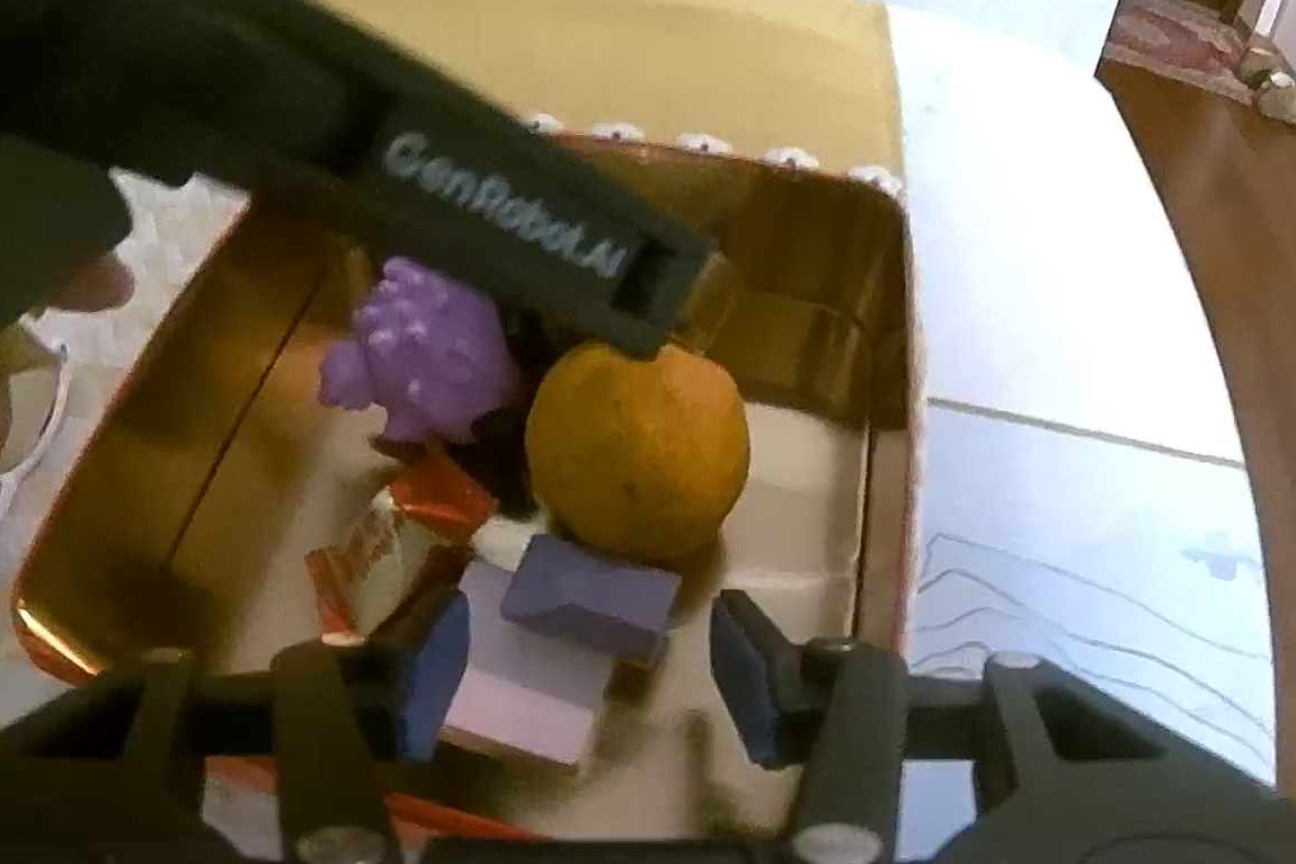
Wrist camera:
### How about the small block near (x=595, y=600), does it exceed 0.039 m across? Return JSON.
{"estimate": false}

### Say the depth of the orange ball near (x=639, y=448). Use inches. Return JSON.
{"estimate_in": 7.1}

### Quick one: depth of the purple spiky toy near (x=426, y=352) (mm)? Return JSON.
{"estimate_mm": 205}

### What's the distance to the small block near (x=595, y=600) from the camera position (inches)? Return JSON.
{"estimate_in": 7.2}

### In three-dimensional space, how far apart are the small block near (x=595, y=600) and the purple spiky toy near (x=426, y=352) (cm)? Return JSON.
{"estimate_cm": 7.4}

